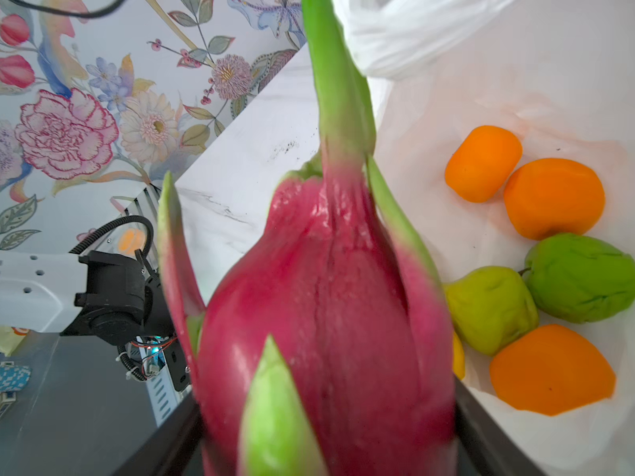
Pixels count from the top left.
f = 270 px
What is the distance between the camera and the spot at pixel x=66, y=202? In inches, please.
Roughly 21 inches.
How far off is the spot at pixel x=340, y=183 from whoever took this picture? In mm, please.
Roughly 73 millimetres.
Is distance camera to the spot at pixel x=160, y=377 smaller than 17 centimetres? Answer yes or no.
No.
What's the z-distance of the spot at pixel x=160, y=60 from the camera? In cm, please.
Roughly 48 centimetres.
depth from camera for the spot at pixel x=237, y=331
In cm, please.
Roughly 6 centimetres.
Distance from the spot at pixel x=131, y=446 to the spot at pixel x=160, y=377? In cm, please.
Roughly 8 centimetres.
